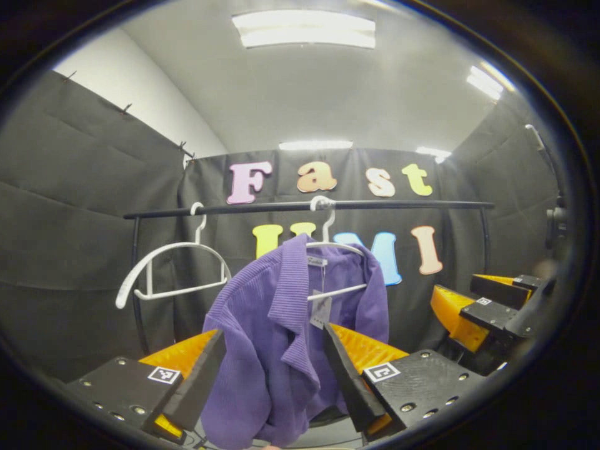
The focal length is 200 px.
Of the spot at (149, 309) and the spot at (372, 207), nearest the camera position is the spot at (372, 207).
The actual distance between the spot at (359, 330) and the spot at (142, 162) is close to 137cm.
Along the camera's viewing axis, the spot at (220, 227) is 110cm out.
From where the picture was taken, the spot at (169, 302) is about 91cm away.
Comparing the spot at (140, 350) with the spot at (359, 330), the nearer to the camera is the spot at (359, 330).
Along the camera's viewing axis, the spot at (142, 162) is 88cm out.
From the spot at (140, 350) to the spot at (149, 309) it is 31cm.
